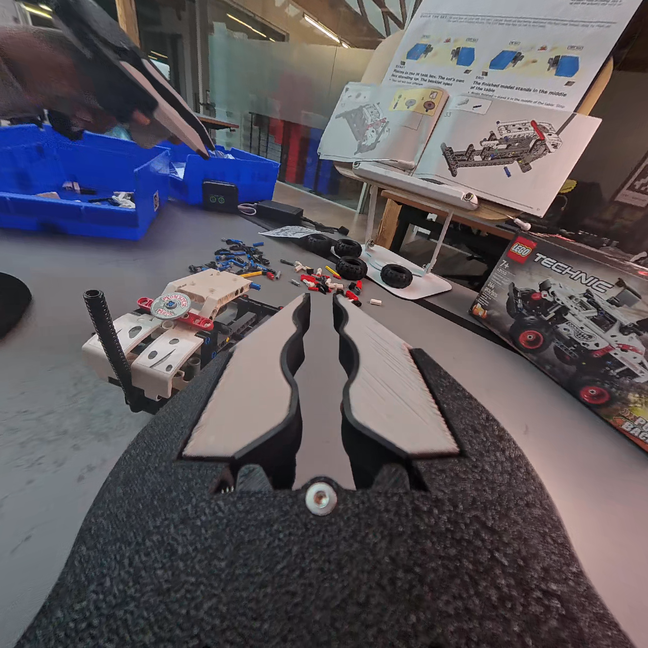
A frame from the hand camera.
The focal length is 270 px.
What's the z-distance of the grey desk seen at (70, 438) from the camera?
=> 7.0 inches.
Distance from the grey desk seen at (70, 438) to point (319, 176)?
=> 206.0 inches.
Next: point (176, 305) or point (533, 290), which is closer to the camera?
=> Point (176, 305).
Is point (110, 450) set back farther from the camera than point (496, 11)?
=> No.
